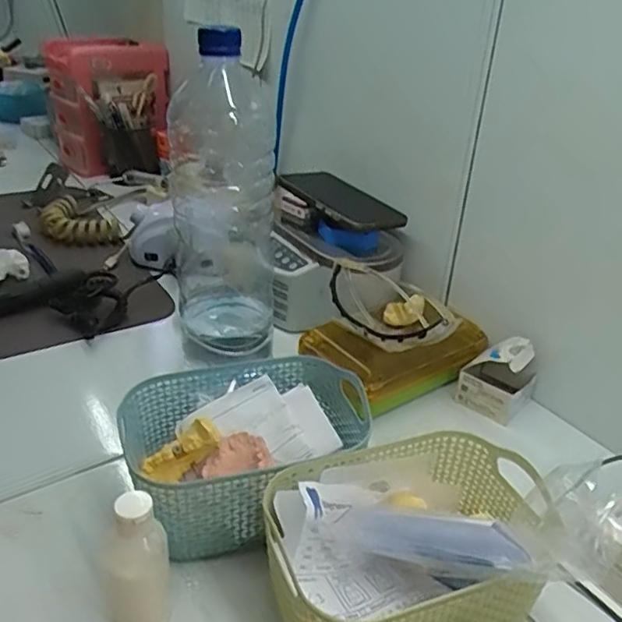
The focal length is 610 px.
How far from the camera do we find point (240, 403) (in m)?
0.474

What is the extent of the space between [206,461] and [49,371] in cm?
29.4

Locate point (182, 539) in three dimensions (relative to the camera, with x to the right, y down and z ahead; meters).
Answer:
(-0.085, 0.151, 0.404)

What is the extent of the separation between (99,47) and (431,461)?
3.279 ft

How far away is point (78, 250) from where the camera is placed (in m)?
0.855

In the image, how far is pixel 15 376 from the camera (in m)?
0.635

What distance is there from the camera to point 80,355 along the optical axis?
2.161 ft

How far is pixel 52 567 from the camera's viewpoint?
453mm

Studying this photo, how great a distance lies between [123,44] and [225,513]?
97.9 centimetres

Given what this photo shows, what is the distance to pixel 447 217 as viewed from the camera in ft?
2.047

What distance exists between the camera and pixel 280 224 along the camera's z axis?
0.702 metres

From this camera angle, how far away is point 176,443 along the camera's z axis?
1.431 ft

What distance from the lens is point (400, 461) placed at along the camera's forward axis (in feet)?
1.387

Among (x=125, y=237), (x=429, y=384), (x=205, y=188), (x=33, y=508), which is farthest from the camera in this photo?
(x=125, y=237)

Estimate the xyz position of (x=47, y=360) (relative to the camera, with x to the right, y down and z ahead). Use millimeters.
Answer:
(-277, 52, 645)

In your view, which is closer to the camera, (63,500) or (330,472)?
(330,472)

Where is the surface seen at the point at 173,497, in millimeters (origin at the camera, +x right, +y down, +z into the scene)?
(-85, 115, 377)

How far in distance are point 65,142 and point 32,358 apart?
69.4cm

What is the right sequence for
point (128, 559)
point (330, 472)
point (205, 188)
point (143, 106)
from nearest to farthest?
point (128, 559)
point (330, 472)
point (205, 188)
point (143, 106)

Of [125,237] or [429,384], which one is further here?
[125,237]

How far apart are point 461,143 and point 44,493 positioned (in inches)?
18.80

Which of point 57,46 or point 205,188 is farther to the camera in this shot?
point 57,46

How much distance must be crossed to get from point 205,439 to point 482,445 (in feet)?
0.641
